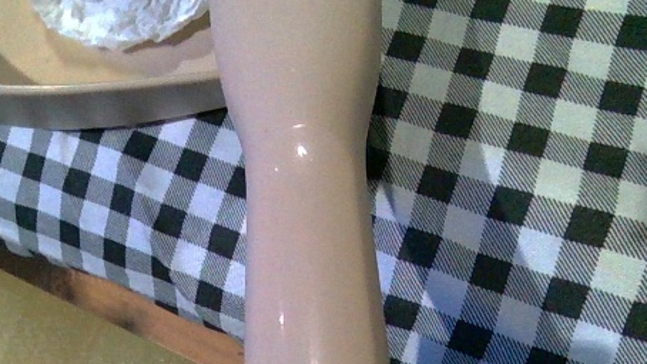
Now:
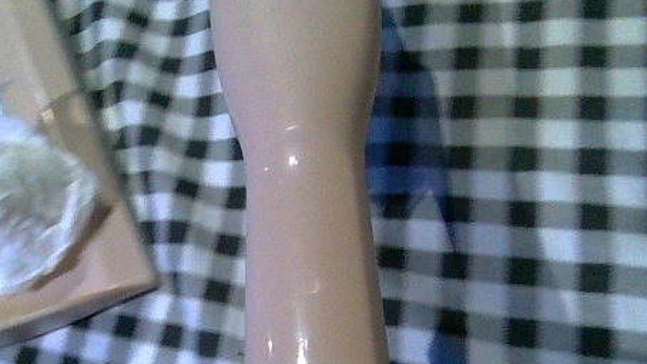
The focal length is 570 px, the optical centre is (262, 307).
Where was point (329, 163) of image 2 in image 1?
moved
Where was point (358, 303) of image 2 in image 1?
moved
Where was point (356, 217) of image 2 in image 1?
moved
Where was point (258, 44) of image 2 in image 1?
moved
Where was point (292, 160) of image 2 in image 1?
moved
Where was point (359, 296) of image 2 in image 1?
moved
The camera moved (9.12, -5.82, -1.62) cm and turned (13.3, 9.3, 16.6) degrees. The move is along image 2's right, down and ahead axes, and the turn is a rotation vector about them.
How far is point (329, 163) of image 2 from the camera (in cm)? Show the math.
In image 1: it moved, so can't triangulate
Depth ≈ 9.8 cm
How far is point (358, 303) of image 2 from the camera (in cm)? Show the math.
In image 1: it moved, so can't triangulate
Depth ≈ 8.8 cm
